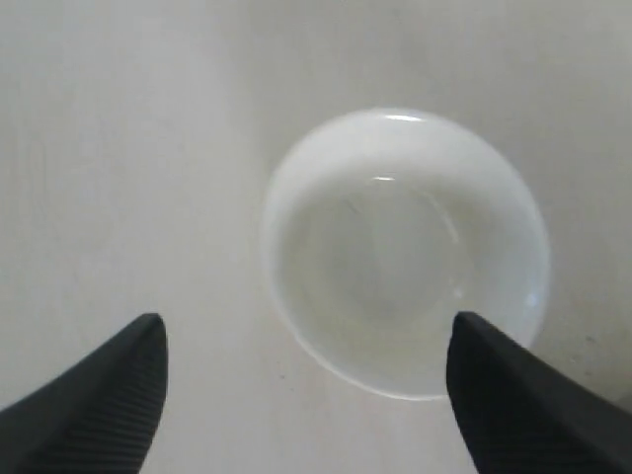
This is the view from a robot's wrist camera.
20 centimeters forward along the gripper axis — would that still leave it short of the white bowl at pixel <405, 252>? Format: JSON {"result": false}
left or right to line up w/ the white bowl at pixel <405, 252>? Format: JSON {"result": "right"}
